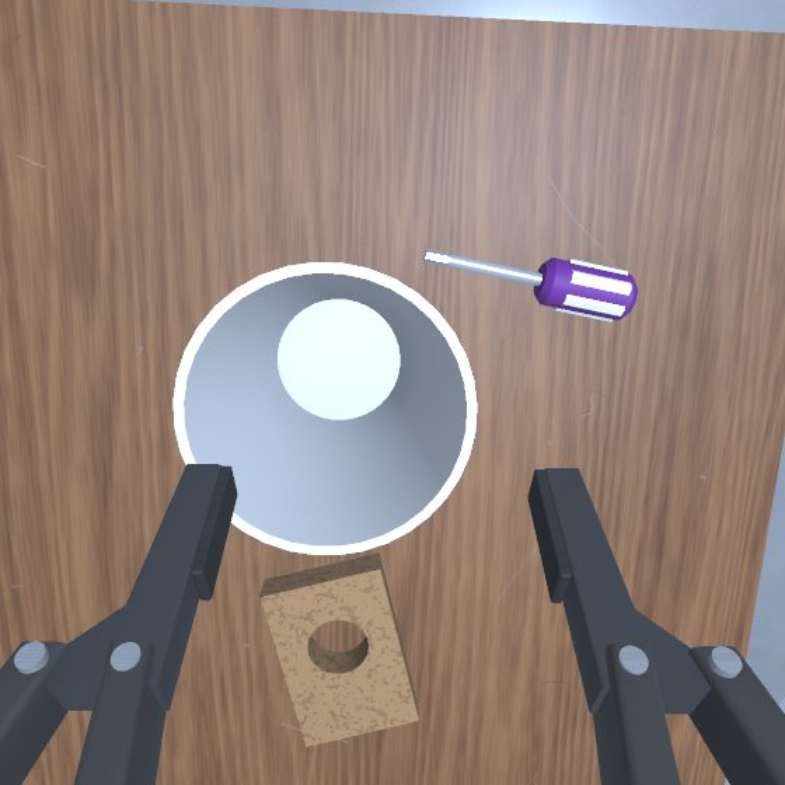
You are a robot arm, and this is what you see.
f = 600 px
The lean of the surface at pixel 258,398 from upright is 7 degrees.
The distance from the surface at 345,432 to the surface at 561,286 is 110 mm.
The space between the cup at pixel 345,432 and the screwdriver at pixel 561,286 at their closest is 25 mm.
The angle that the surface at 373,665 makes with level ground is 1 degree.
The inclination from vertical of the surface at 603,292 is 81 degrees.
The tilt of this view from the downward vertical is 13 degrees.
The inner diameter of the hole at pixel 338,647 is 29 mm.
